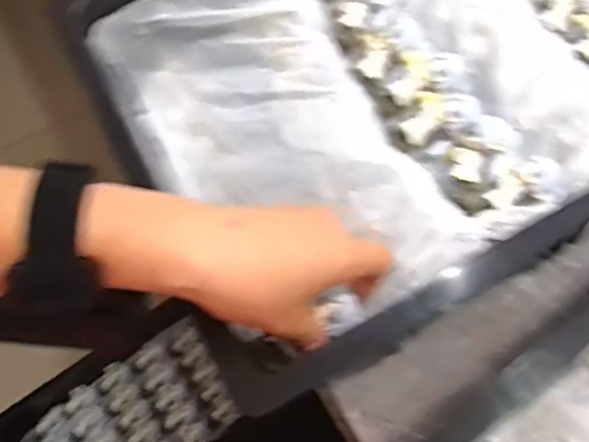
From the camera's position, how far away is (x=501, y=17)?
1.368 feet

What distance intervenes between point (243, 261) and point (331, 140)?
0.477ft

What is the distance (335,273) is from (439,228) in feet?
0.269

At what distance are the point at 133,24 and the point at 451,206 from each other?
9.85 inches

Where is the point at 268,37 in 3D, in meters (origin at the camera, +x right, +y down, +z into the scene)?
(-0.016, -0.126, 0.431)

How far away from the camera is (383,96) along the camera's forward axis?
426mm

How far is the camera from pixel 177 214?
0.899 feet

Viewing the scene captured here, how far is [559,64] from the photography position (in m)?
0.400

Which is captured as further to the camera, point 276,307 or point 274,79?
point 274,79

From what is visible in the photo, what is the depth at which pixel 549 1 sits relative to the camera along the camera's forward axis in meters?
0.427

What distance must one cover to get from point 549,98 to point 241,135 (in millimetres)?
206

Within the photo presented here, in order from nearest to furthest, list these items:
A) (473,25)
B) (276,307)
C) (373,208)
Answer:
(276,307), (373,208), (473,25)

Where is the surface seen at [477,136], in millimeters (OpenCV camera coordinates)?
(117, -54, 382)

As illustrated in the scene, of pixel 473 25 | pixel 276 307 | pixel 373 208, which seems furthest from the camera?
pixel 473 25

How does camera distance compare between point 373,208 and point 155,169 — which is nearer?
point 373,208

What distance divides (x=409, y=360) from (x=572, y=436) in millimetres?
108

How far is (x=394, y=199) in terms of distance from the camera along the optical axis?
1.212ft

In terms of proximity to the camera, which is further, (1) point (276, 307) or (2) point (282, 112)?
(2) point (282, 112)

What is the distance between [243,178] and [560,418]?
24.4 cm

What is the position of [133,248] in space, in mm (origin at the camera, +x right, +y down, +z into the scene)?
(-61, 11, 255)

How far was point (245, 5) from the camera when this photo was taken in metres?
0.437

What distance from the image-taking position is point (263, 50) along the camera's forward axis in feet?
1.422

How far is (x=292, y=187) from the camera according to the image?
1.348 ft
